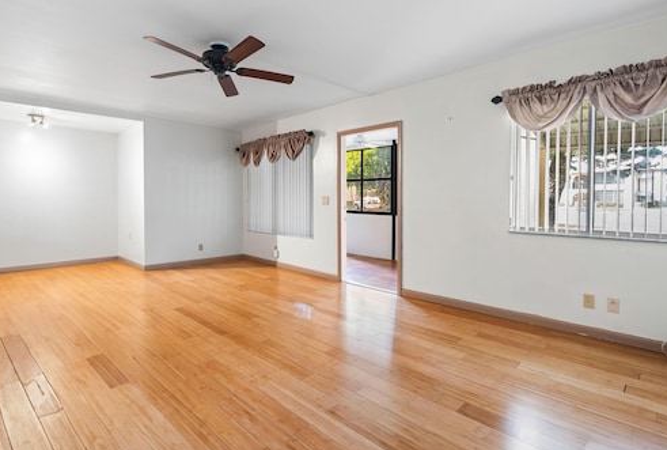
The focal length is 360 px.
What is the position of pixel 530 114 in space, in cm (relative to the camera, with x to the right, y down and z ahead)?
(171, -97, 321)

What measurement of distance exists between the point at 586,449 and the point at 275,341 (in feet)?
6.60

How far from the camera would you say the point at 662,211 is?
9.24 ft

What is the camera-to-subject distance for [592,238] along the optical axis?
3.08 metres

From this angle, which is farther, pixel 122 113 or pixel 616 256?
pixel 122 113

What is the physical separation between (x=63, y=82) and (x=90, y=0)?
2.07m

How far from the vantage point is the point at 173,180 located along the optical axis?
5.80 meters

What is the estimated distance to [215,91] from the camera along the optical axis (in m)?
4.20

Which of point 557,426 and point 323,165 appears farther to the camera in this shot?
point 323,165

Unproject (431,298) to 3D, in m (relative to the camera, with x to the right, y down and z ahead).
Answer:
(1.06, 0.79, 4.09)

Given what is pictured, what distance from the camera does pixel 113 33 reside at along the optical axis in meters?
2.65

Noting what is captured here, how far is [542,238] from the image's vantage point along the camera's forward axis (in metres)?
3.32

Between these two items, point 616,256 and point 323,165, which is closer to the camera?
point 616,256

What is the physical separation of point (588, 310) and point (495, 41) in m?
2.35

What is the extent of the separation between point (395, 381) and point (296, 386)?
63 cm

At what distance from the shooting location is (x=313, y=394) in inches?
86.8

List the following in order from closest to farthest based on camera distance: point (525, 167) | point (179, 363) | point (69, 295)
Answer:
1. point (179, 363)
2. point (525, 167)
3. point (69, 295)

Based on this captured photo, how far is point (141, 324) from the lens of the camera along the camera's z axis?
10.8 ft

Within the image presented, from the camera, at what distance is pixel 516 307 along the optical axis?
138 inches

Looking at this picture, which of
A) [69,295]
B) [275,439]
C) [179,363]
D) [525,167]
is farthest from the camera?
[69,295]

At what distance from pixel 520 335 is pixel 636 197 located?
4.54 ft

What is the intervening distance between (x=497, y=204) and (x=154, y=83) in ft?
12.6

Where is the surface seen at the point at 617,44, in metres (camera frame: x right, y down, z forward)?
(2.19, -1.41, 2.86)
